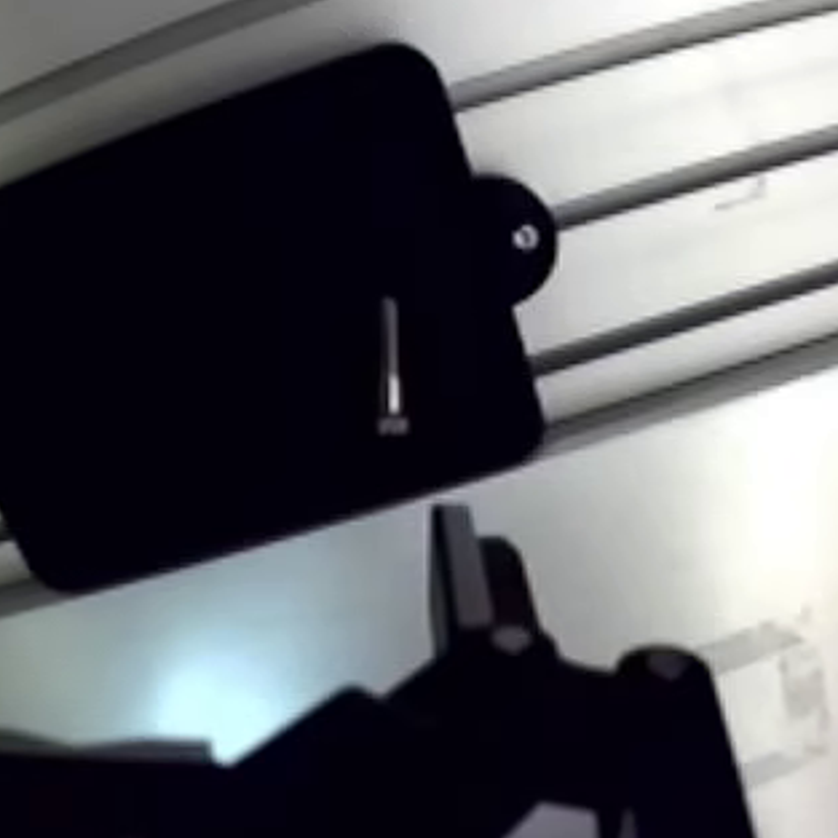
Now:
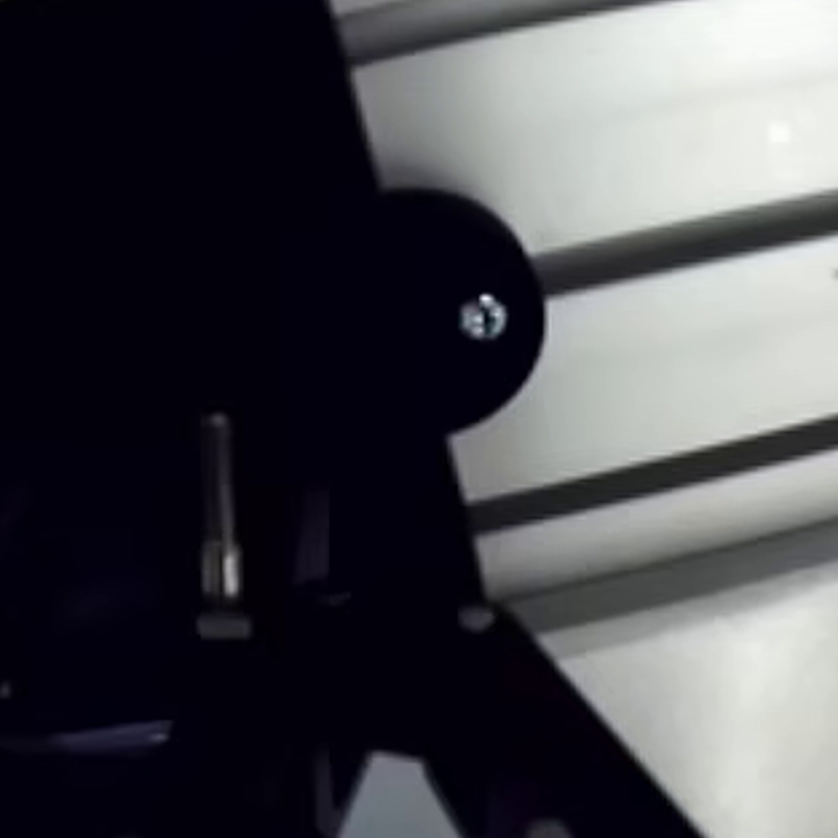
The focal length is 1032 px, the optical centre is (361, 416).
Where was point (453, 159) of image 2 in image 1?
[507, 158]
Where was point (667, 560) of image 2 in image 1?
[646, 392]
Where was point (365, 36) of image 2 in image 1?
[460, 96]
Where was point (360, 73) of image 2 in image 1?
[459, 116]
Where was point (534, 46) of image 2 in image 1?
[541, 98]
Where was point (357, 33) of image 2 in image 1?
[456, 95]
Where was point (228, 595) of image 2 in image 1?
[393, 408]
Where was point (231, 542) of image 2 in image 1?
[395, 375]
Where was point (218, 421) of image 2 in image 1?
[388, 303]
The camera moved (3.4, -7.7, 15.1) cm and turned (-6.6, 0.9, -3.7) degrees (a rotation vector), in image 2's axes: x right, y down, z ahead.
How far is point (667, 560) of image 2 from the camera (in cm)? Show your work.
Same point in image 1: (646, 392)
Lens distortion: too large to triangulate
Estimated depth ≈ 21.8 cm
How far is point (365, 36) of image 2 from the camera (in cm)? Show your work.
Same point in image 1: (460, 96)
Lens distortion: too large to triangulate
Estimated depth ≈ 16.3 cm
